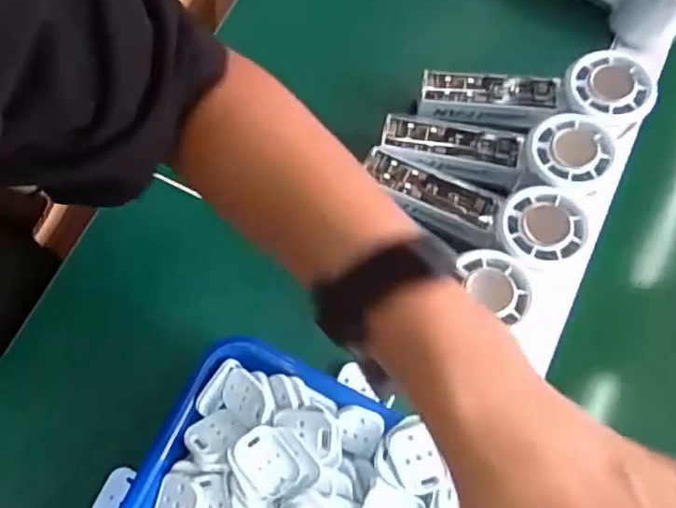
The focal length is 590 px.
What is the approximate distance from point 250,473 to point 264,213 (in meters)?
0.167

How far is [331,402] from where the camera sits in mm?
381

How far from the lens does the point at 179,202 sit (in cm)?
44.4

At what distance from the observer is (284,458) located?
35.6 centimetres

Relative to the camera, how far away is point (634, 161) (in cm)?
151.9

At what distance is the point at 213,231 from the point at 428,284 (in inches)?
9.19

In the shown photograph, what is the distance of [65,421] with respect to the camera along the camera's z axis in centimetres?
41.0

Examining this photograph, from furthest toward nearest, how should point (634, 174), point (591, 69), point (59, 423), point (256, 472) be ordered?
point (634, 174) → point (591, 69) → point (59, 423) → point (256, 472)

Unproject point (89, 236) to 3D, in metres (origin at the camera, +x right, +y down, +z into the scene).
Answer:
(-0.190, -0.013, 0.431)

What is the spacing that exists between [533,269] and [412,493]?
157 millimetres

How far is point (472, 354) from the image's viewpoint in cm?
24.1

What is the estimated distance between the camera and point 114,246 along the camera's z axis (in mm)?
436

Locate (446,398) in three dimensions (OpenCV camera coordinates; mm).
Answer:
(40, 56, 237)

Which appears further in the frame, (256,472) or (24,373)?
(24,373)

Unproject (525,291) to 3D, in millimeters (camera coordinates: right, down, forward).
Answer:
(112, 24, 386)

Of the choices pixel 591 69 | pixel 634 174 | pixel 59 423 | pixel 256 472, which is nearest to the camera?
pixel 256 472

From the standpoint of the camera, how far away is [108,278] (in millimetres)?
436

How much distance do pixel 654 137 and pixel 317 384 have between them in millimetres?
1344

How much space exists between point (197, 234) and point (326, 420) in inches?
6.77

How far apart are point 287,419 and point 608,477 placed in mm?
187

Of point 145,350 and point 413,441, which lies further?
point 145,350

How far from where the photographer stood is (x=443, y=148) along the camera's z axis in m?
0.443

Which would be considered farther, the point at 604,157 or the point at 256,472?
the point at 604,157
